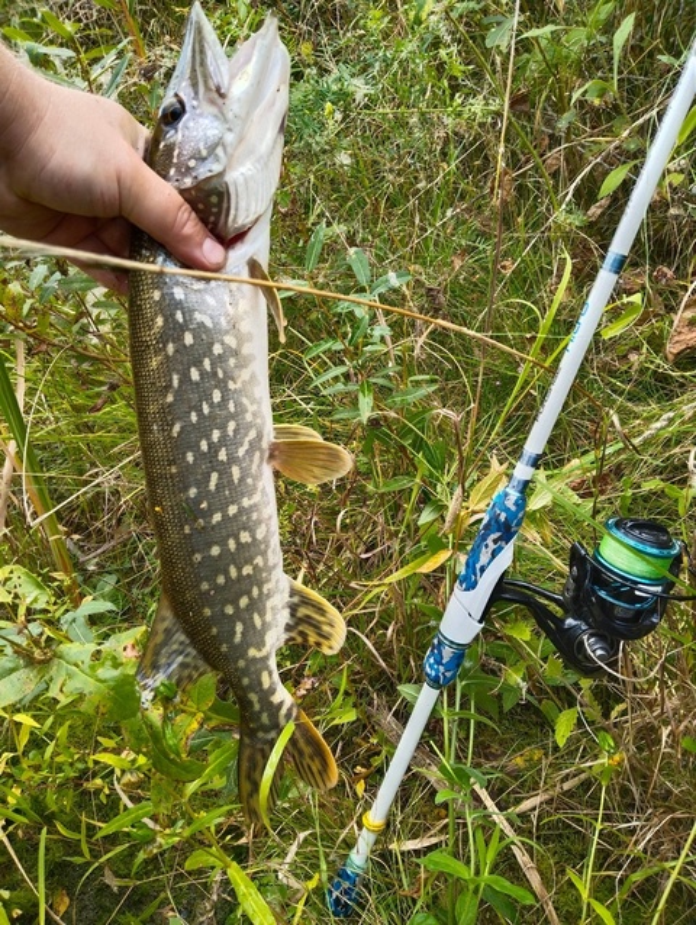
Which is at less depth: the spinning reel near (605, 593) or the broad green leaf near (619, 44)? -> The spinning reel is closest.
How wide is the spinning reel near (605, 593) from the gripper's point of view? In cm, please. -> 6.5 centimetres
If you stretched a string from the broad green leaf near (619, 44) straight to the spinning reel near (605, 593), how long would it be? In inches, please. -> Just about 16.5 inches.
